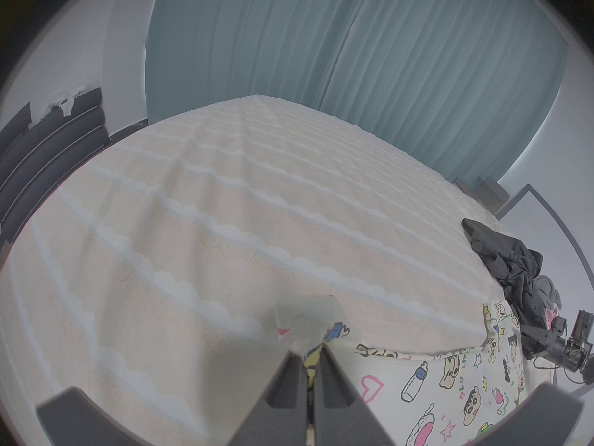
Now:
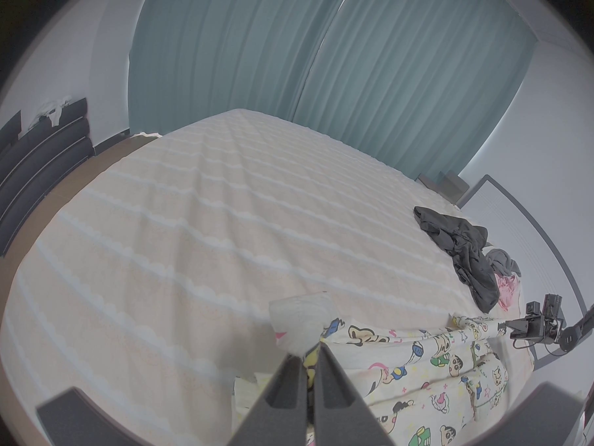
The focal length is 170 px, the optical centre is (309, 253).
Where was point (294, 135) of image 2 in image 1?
[321, 123]
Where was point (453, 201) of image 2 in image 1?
[492, 210]
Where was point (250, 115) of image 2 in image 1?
[271, 101]
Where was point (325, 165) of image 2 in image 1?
[359, 158]
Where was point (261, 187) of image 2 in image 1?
[266, 182]
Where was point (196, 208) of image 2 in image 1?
[156, 216]
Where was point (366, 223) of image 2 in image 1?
[416, 244]
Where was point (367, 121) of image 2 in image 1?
[403, 114]
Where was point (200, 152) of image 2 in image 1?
[194, 136]
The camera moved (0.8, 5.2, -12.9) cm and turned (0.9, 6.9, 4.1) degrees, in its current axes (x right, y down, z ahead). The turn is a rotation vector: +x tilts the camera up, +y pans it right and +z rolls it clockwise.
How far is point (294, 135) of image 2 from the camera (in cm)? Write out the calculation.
In image 1: (321, 123)
Lens distortion: too large to triangulate
Estimated depth ≈ 72.8 cm
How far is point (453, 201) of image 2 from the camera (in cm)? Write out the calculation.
In image 1: (492, 210)
Lens distortion: too large to triangulate
Estimated depth ≈ 130.9 cm
